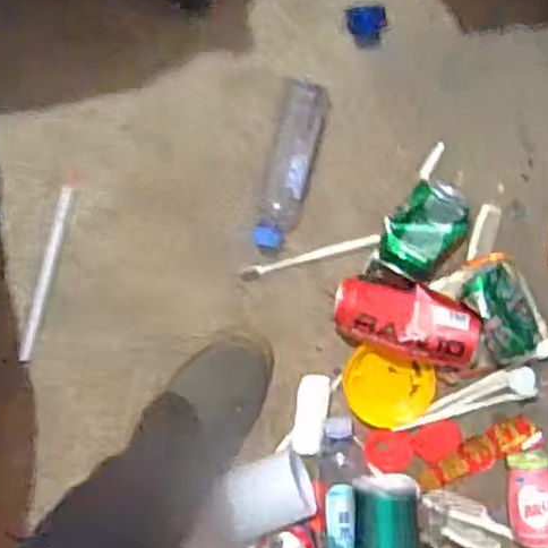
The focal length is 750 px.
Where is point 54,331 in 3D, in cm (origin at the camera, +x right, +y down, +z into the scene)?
(-27.0, 6.8, 93.7)

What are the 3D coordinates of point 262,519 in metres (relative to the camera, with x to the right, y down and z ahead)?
(-0.014, 0.282, 0.904)

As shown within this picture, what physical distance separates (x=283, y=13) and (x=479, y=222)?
0.33m

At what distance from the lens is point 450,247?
86.5 centimetres

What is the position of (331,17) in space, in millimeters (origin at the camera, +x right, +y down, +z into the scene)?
(66, -295, 840)

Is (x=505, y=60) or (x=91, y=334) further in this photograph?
(x=91, y=334)

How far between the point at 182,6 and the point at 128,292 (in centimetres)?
35.4

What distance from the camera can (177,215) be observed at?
3.009ft

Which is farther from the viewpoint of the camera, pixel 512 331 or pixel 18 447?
pixel 18 447

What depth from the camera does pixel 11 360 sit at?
0.93m

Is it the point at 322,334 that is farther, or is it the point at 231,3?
the point at 322,334

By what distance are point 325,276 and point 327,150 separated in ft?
0.50

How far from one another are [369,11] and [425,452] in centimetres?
52.9

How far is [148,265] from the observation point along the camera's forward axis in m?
0.94

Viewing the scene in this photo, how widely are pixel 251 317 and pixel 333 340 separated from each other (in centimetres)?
10.3

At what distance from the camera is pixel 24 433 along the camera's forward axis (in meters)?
0.96

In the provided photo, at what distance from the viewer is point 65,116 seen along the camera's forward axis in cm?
86.6

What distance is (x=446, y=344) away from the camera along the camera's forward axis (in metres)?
0.84

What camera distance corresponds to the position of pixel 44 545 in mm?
856

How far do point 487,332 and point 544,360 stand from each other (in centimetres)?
10.1

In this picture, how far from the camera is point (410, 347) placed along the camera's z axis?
2.768 ft
